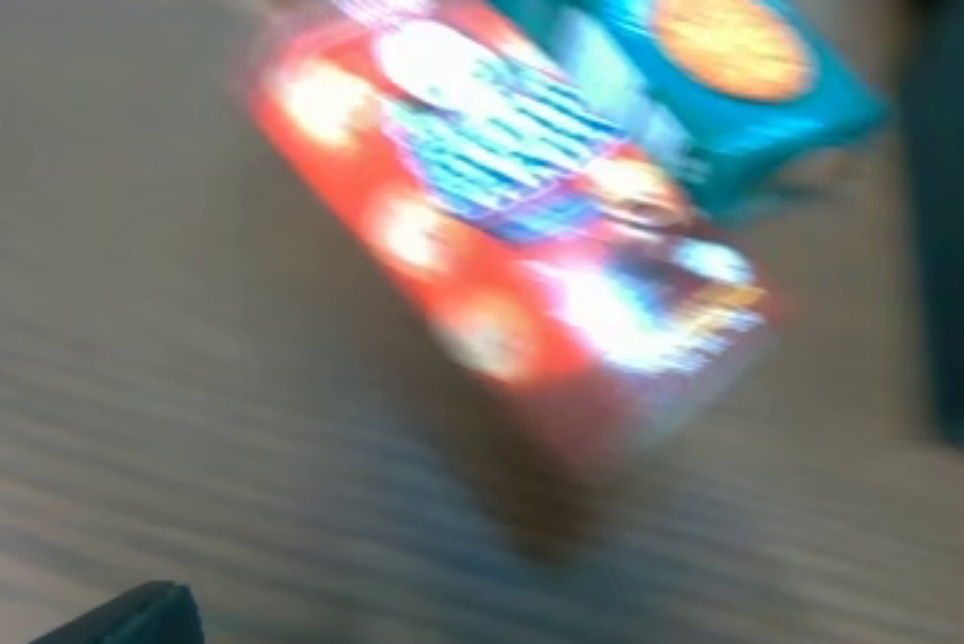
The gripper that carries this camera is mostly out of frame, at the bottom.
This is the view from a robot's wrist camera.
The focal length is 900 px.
From this vantage point, how far off is the box at pixel (x=512, y=208)? No need to be exact. Use a full sentence. The box at pixel (x=512, y=208) appears at a camera distance of 0.22 m.
Hey, is the hand aimed at the box at pixel (x=512, y=208) to within about 0.01 m? No
